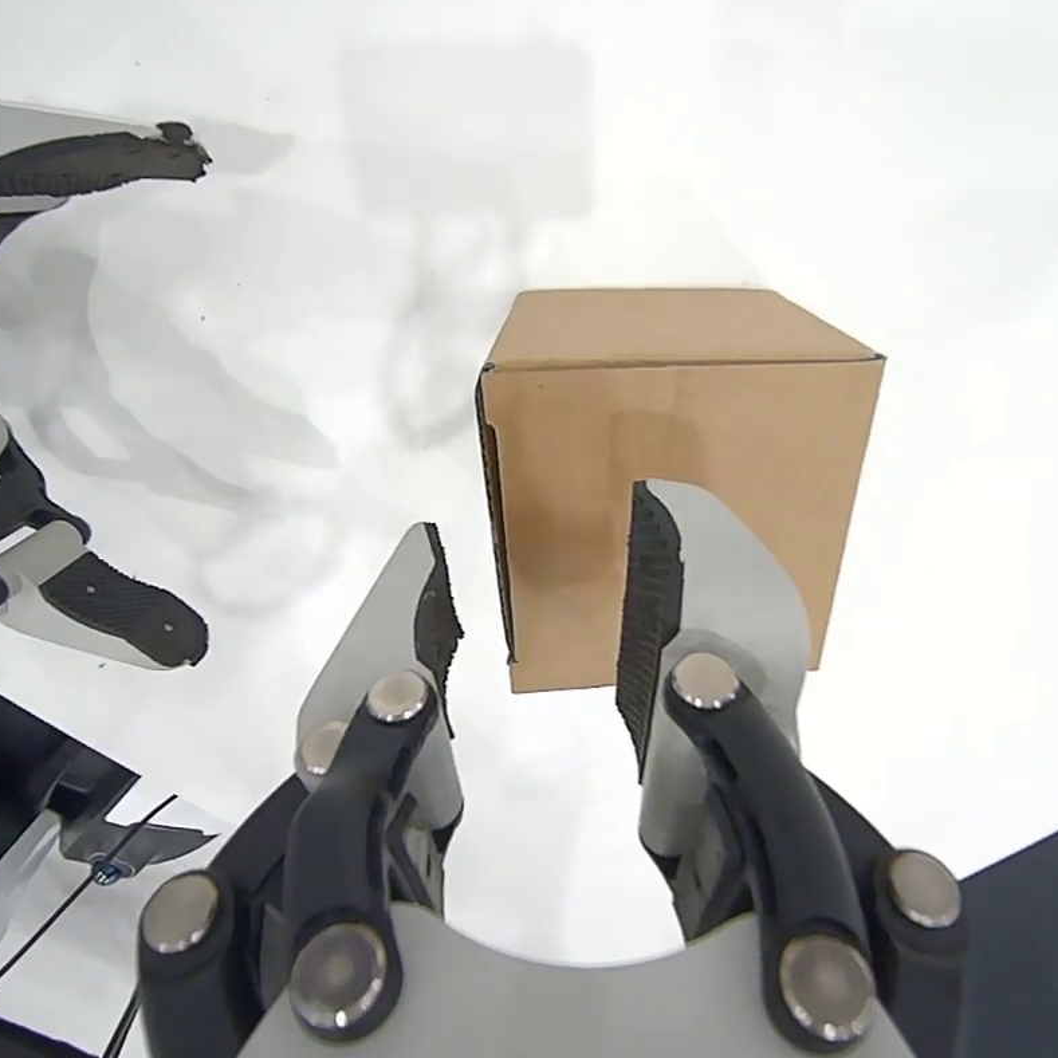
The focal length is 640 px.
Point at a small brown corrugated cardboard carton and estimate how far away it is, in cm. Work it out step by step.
Pixel: (734, 394)
Edge pixels: (489, 495), (861, 464)
Span in pixels = √((861 − 489)² + (495 − 464)²) = 373 px
True span ≈ 8.0 cm
Depth = focal length × true span ÷ span in pixels = 640 × 8.0 ÷ 373 = 13.7 cm
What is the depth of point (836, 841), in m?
0.067
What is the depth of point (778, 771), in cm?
7.4
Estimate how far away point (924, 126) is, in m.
0.173
